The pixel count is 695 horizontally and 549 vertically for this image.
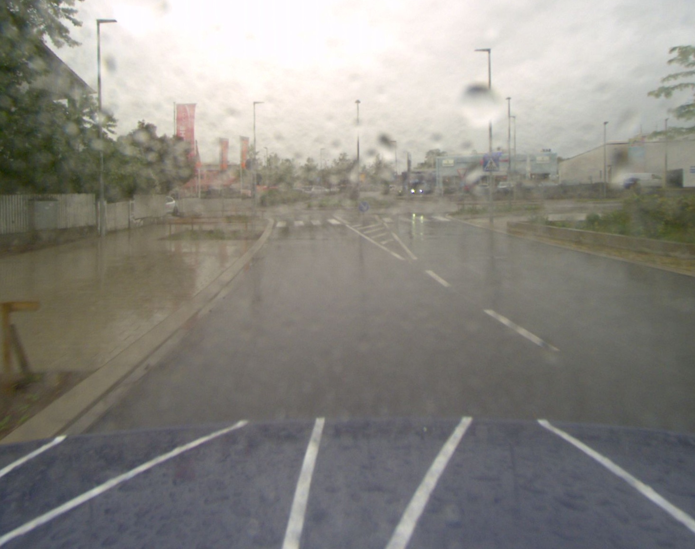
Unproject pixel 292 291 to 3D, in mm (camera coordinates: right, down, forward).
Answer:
(-1014, 267, 7705)

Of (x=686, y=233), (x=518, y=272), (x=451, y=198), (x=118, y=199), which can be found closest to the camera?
(x=518, y=272)

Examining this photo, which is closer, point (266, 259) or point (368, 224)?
point (266, 259)

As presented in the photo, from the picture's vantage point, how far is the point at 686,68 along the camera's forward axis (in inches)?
480

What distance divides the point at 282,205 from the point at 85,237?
141 feet

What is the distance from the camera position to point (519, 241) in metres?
13.8

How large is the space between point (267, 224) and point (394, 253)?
14476 millimetres

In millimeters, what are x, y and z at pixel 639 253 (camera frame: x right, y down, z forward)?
(6500, -547, 10280)

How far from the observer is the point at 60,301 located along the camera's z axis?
272 inches

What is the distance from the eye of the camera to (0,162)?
38.7 feet

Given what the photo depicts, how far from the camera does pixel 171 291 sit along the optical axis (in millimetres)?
7719

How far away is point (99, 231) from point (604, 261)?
16.1 meters

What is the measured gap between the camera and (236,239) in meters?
16.0

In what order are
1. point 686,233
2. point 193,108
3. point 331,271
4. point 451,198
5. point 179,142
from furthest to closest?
point 451,198 > point 193,108 > point 179,142 > point 686,233 > point 331,271

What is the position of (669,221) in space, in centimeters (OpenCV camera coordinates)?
(819, -143, 1163)

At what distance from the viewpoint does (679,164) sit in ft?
197

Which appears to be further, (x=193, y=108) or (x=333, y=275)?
(x=193, y=108)

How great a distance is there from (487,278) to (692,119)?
35.6 ft

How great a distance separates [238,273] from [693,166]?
7120 cm

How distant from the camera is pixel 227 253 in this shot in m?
12.7

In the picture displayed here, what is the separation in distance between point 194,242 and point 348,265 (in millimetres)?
7606

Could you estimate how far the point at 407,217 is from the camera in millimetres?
26903

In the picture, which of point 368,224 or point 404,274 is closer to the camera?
point 404,274
